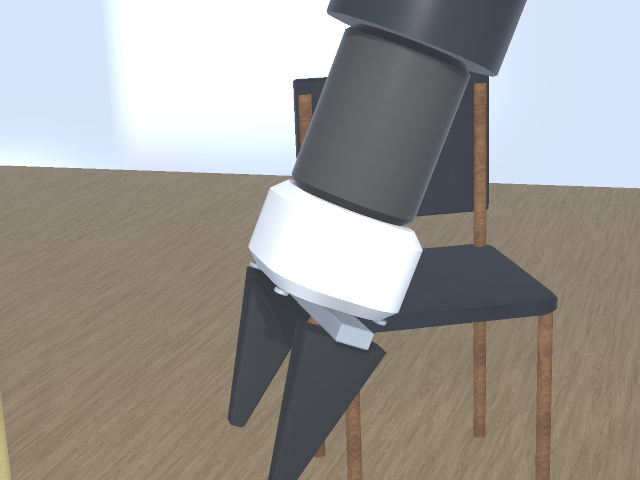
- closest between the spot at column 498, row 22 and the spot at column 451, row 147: spot at column 498, row 22
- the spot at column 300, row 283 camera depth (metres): 0.4
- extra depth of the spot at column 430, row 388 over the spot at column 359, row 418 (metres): 0.8
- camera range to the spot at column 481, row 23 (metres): 0.4
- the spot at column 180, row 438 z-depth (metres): 2.6
